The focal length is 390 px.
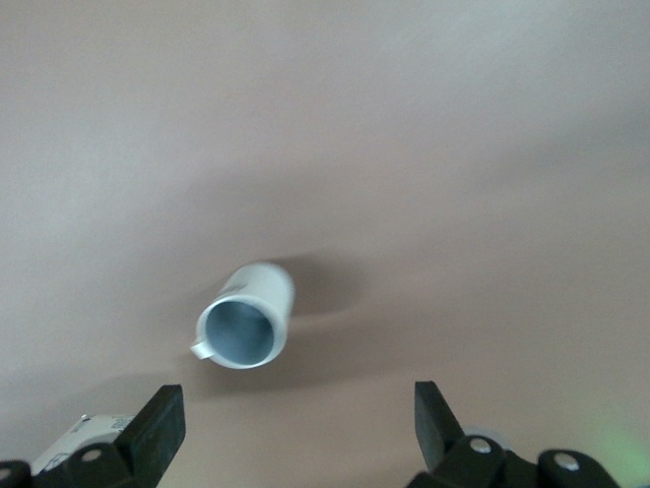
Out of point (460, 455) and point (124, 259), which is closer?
point (460, 455)

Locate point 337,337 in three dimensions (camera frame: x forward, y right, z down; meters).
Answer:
(0.499, 0.013, 0.116)

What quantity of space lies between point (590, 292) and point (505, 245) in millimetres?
120

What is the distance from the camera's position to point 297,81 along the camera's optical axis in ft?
1.304

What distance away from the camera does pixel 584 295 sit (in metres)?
0.457

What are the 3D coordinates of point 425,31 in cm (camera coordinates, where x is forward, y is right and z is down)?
(37.4, 9.3, -20.5)

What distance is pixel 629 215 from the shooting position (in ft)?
1.381

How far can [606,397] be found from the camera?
19.82 inches

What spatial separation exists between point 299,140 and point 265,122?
40mm

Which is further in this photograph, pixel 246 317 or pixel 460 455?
pixel 246 317

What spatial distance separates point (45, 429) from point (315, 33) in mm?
664

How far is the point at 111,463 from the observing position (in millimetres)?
100

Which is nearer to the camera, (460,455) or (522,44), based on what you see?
(460,455)

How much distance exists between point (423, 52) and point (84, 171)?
387 mm

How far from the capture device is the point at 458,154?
41.2 centimetres

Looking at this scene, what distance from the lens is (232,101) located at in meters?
0.409

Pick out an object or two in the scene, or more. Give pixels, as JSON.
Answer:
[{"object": "cup", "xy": [247, 320]}]

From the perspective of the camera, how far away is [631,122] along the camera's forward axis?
0.389 metres
